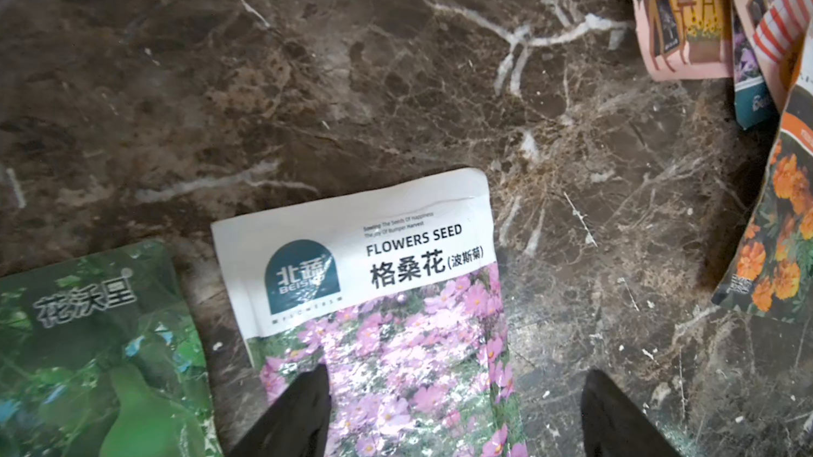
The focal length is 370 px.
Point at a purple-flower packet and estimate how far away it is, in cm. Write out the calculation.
Location: (362, 279)
Endpoints: (259, 376), (507, 338)
Apparent size = √((507 - 259)² + (376 - 338)²) = 251 px
True size ≈ 10.6 cm
Distance from the camera = focal length × true size / apparent size = 370 × 10.6 / 251 = 15.6 cm
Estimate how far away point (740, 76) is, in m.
0.21
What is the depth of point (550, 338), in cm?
18.9
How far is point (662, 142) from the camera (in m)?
0.21
